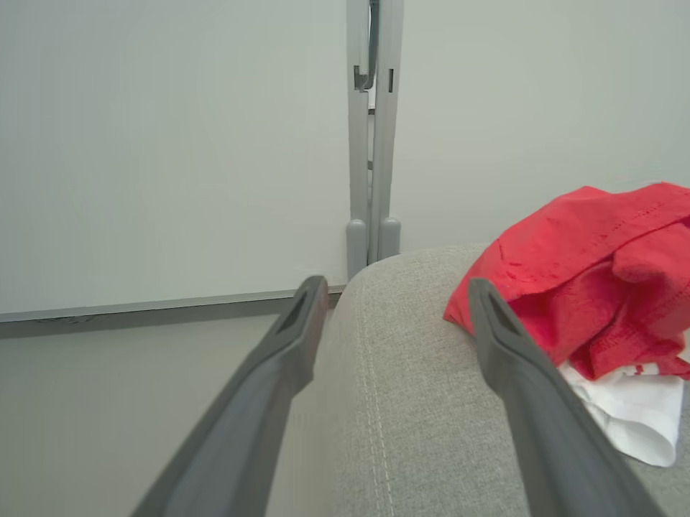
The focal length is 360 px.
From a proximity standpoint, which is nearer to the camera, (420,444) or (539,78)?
(420,444)

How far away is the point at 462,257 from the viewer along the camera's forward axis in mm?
362

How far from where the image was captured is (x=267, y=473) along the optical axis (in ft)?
0.230

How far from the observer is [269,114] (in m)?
0.571

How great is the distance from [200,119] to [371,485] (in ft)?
1.817

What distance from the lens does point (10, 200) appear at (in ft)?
1.968

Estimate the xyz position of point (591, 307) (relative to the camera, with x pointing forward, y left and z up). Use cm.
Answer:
(18.8, -14.3, -2.9)

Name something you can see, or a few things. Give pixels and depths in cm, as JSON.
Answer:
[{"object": "grey post", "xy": [385, 143], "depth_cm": 61.6}, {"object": "white partition wall", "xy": [141, 143], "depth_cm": 57.6}]

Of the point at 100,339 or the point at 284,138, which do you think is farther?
the point at 100,339

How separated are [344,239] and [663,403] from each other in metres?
0.572

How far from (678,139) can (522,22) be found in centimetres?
45.8

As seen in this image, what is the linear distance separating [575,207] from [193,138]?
554 millimetres

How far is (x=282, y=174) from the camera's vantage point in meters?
0.625

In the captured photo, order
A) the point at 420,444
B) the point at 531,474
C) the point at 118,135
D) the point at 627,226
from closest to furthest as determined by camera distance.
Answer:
the point at 531,474 → the point at 627,226 → the point at 420,444 → the point at 118,135

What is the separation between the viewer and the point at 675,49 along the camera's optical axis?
55.2 cm

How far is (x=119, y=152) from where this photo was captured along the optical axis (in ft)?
1.900

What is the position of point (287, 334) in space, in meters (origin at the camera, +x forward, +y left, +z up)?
(0.088, 0.014, -0.019)

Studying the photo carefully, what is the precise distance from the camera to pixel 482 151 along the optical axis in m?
0.635
